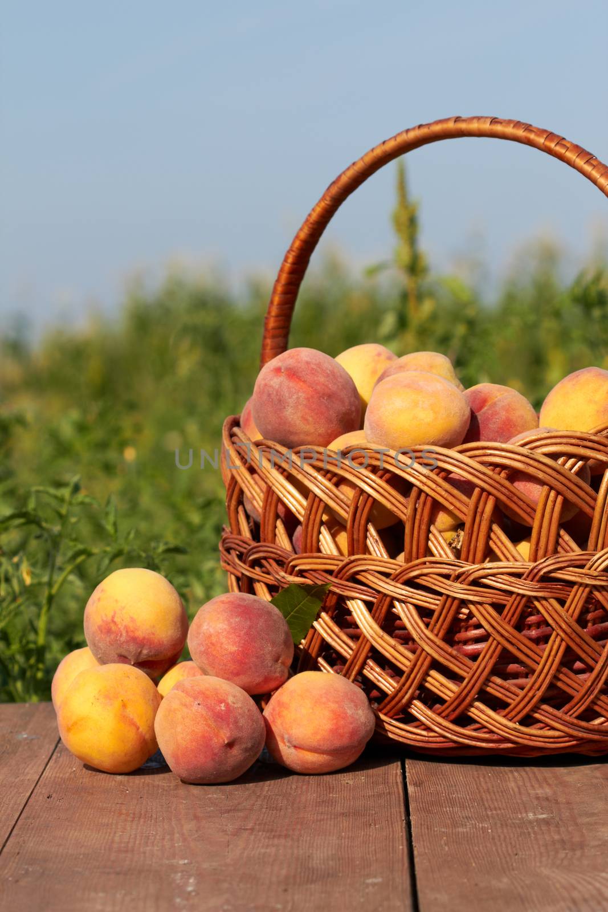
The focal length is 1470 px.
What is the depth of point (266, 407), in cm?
100.6
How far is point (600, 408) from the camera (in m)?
0.972
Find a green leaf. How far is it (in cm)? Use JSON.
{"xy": [300, 606], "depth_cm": 95.8}
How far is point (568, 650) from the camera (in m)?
0.932
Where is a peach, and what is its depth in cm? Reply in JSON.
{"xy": [318, 723], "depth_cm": 91.5}
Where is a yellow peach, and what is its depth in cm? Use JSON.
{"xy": [109, 718], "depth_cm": 92.7}
